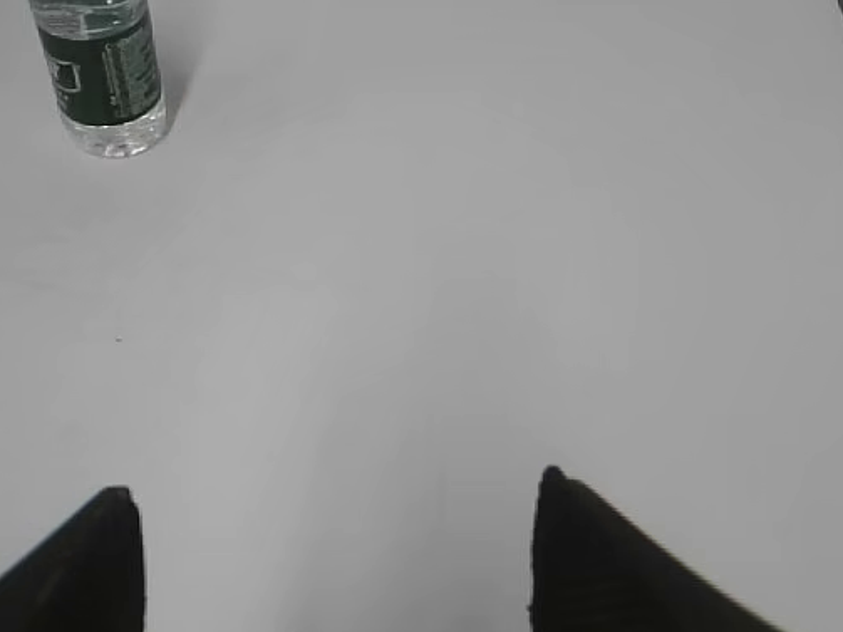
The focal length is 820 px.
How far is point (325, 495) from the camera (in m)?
0.368
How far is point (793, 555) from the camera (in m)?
0.363
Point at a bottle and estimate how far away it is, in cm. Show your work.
Pixel: (103, 69)
Edges: (49, 76), (157, 57)
Span in pixels = sqrt((157 - 49)**2 + (76 - 57)**2) = 110 px
Actual span ~ 5.5 cm
Depth = focal length * actual span / span in pixels = 820 * 5.5 / 110 = 41.0 cm
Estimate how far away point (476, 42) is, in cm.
55.8
